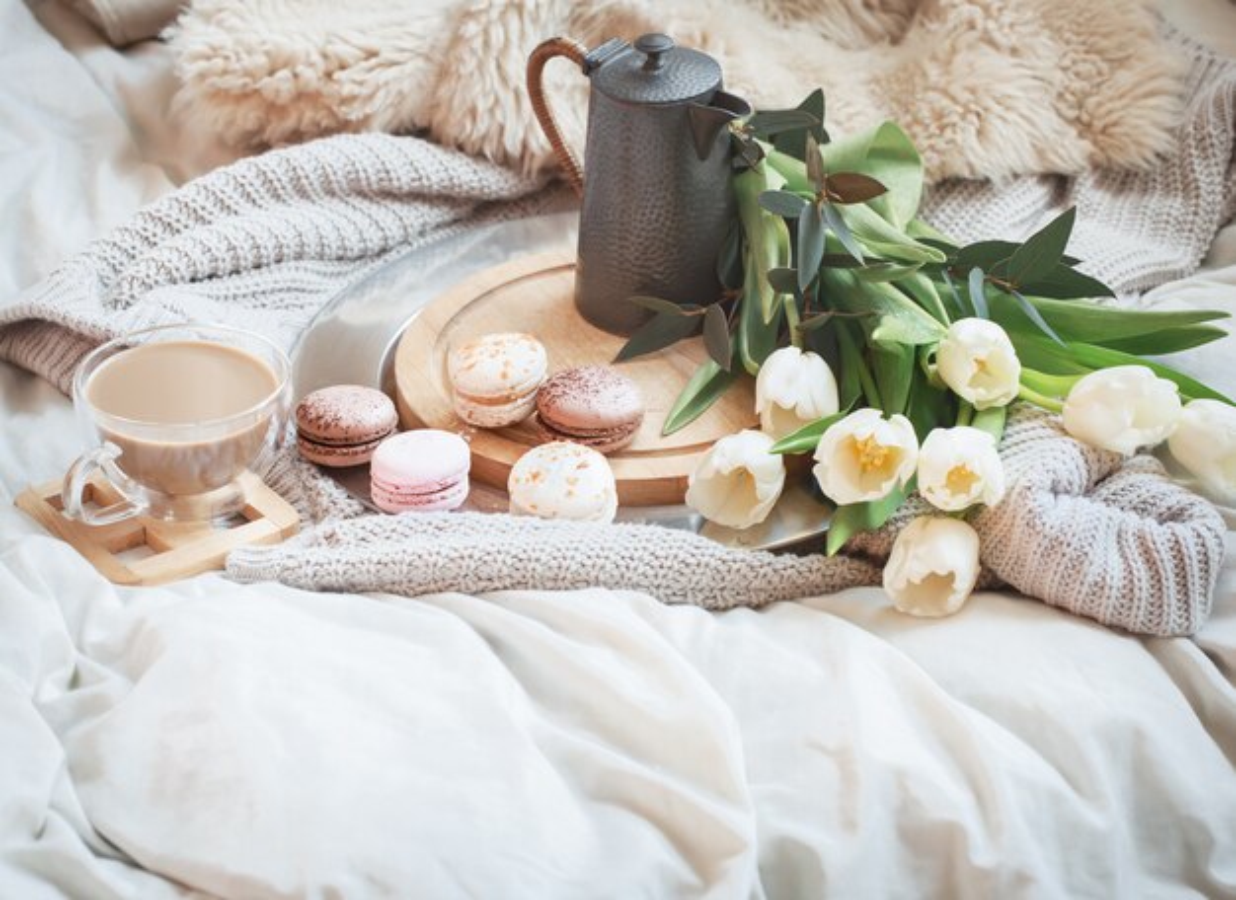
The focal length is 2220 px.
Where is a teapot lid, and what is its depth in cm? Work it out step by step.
Pixel: (658, 74)
Edges: (593, 74), (719, 74)
Size in the image = 719 - 593 = 126 px
True size ≈ 6.4 cm
Depth = focal length · true size / size in the image = 2220 · 6.4 / 126 = 112.8 cm
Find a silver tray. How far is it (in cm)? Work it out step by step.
Pixel: (419, 283)
Edges: (344, 291), (814, 535)
Size in the image = √((814 - 344)² + (535 - 291)²) = 530 px
True size ≈ 29.1 cm
Depth = focal length · true size / size in the image = 2220 · 29.1 / 530 = 121.9 cm
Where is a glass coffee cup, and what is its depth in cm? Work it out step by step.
Pixel: (176, 423)
Edges: (62, 494), (285, 356)
Size in the image = √((285 - 62)² + (494 - 356)²) = 262 px
True size ≈ 12.7 cm
Depth = focal length · true size / size in the image = 2220 · 12.7 / 262 = 107.6 cm
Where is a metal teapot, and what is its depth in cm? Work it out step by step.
Pixel: (646, 172)
Edges: (642, 38), (650, 314)
Size in the image = √((650 - 642)² + (314 - 38)²) = 276 px
True size ≈ 14.3 cm
Depth = focal length · true size / size in the image = 2220 · 14.3 / 276 = 115.0 cm
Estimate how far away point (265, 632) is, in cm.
96.9
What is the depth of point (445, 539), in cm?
104.5
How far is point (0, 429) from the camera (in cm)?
114.3
